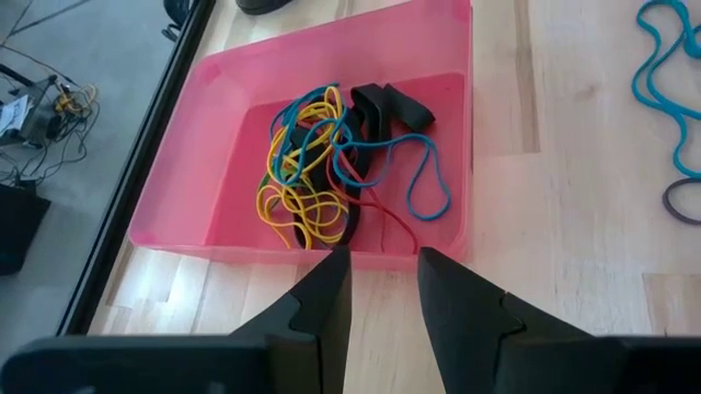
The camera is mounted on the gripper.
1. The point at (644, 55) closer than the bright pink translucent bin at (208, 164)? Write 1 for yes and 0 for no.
1
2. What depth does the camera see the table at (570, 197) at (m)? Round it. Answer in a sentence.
Looking through the camera, the table at (570, 197) is about 0.22m away.
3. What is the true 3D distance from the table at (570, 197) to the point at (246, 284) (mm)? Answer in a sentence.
From the table at (570, 197) to the point at (246, 284) it is 244mm.
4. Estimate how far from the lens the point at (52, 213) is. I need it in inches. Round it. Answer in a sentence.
The depth of the point at (52, 213) is 83in.
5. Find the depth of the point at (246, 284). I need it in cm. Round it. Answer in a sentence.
The point at (246, 284) appears at a camera distance of 29cm.
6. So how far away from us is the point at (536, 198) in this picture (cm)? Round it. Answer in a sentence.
The point at (536, 198) sits 23cm from the camera.
